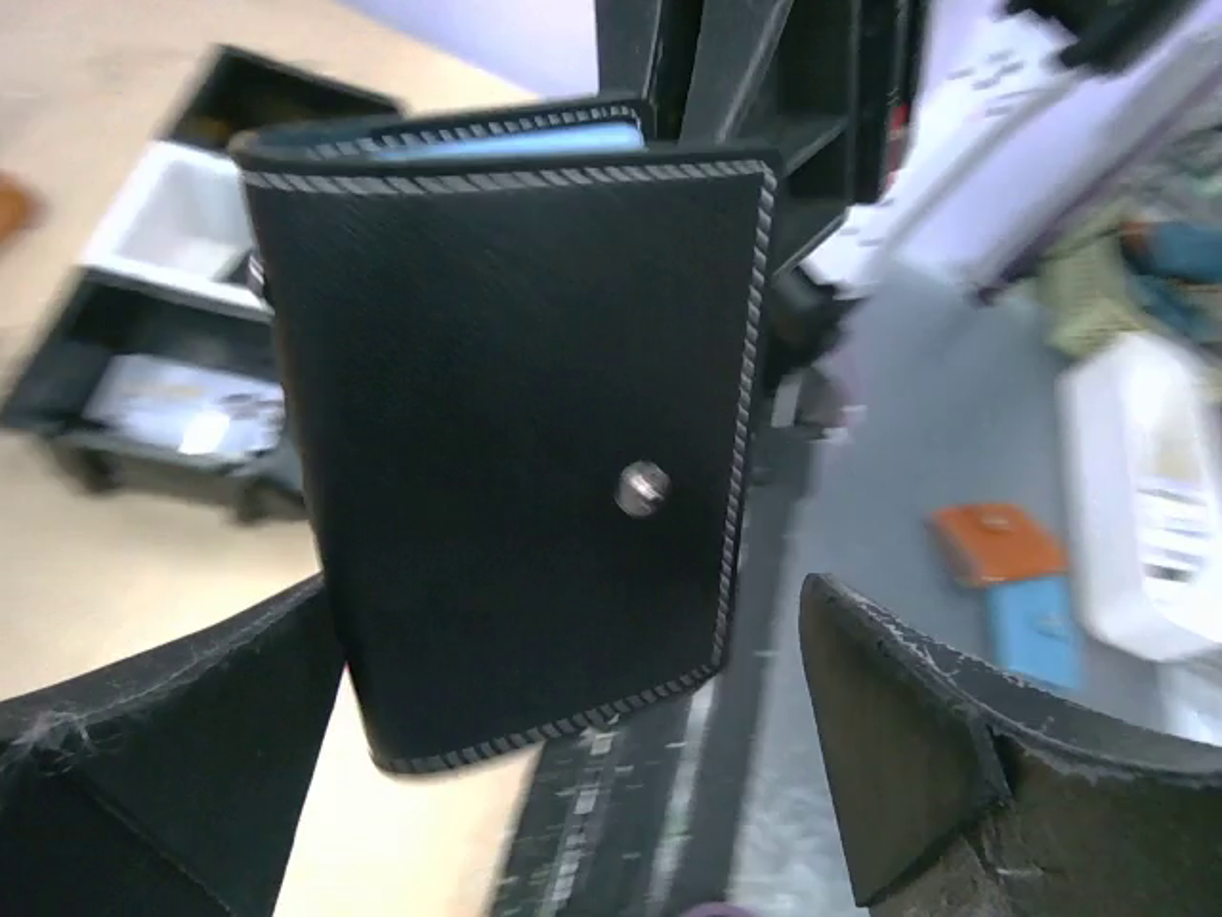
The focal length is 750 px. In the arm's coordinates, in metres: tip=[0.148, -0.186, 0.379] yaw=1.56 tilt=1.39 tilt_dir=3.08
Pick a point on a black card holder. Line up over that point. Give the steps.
Black card holder: at (520, 339)
Where the gripper would land: (579, 590)
Error right in the image ≈ -0.024 m
Error up in the image ≈ 0.009 m
Image right, in the arm's axes = (cos(yaw), sin(yaw)) = (cos(1.56), sin(1.56)) = (0.011, 1.000)
Image up, in the arm's axes = (-sin(yaw), cos(yaw)) = (-1.000, 0.011)
Move = error right * image right + error up * image up = -0.024 * (0.011, 1.000) + 0.009 * (-1.000, 0.011) = (-0.009, -0.024) m
New position = tip + move = (0.148, -0.186) + (-0.009, -0.024) = (0.139, -0.210) m
Length of the move = sqrt((-0.009)^2 + (-0.024)^2) = 0.026 m
Lined up before moving (within 0.02 m)? 0.026 >= 0.02, so no
